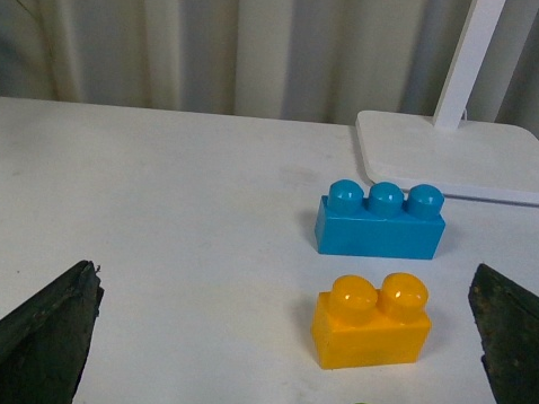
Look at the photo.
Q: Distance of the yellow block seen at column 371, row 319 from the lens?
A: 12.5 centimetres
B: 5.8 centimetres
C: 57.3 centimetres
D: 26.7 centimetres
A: D
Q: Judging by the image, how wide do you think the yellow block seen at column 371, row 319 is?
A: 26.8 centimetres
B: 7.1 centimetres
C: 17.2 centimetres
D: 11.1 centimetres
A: B
